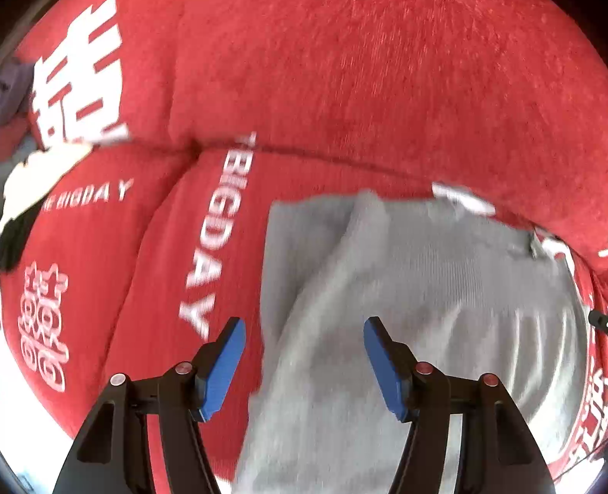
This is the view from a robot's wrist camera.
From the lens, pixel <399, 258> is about 16cm away.
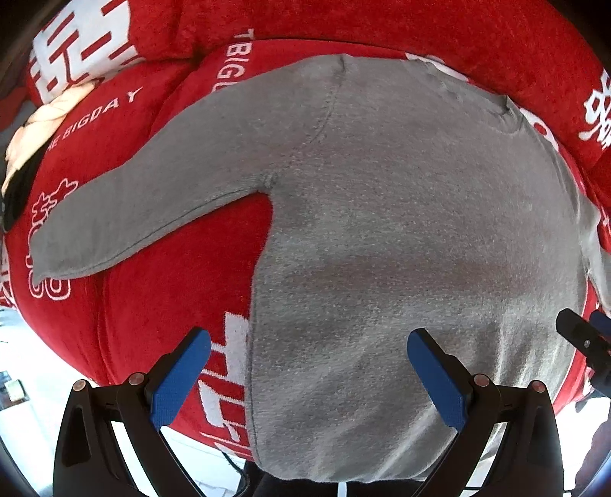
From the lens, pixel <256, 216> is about 17cm away.
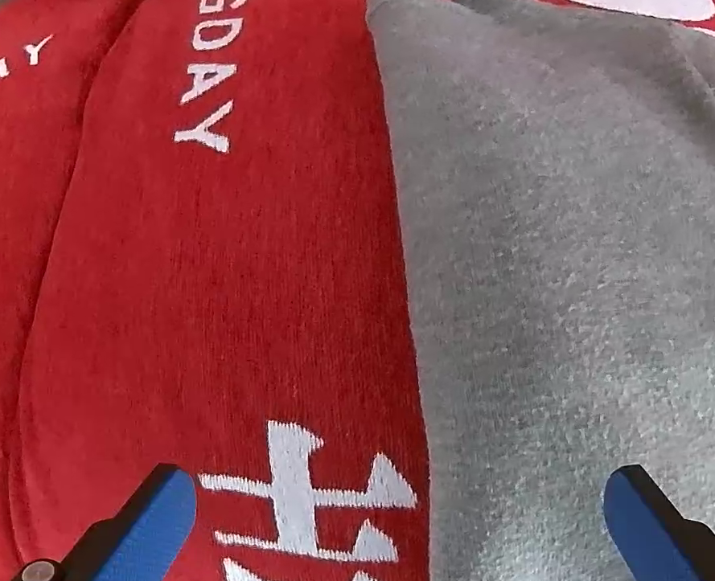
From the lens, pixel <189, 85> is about 27cm away.
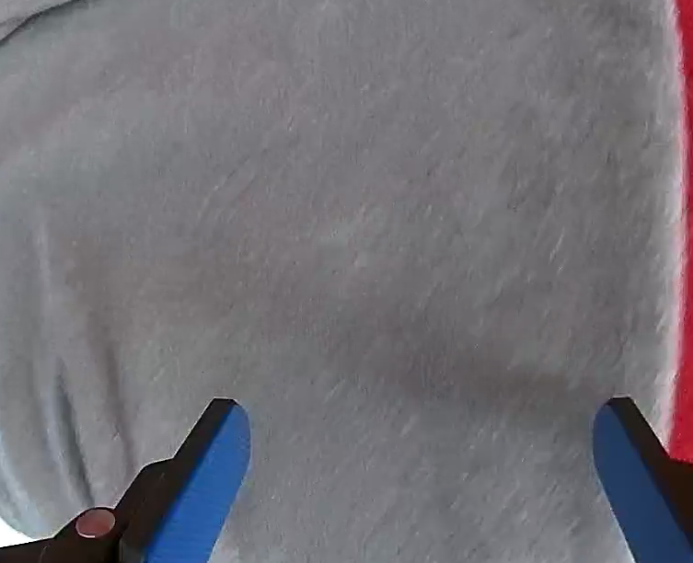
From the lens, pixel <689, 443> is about 12cm away.
